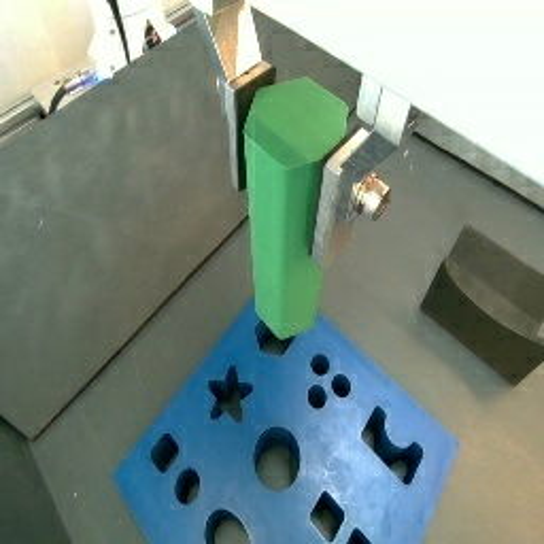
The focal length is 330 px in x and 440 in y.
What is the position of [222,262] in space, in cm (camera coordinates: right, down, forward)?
(-6.2, -1.3, 47.6)

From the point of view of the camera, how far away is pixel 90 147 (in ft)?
1.096

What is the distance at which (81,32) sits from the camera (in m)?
0.729

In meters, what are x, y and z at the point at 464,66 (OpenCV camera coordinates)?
(0.039, -0.030, 0.064)

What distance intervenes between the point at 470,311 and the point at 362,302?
0.406 ft

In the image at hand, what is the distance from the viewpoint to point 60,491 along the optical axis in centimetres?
34.9

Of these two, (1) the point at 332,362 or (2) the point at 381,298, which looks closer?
(1) the point at 332,362

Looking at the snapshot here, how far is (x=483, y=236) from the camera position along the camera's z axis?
0.405m

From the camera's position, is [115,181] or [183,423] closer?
[183,423]

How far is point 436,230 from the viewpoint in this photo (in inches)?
19.31

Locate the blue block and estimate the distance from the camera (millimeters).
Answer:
[202, 472], 307 millimeters

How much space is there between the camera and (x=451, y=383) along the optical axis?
38.7 cm

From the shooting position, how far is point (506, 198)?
1.686 feet

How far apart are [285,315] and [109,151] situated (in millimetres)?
266

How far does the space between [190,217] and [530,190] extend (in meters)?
0.510

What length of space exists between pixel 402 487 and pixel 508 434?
0.157m

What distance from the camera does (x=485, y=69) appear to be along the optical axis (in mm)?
62
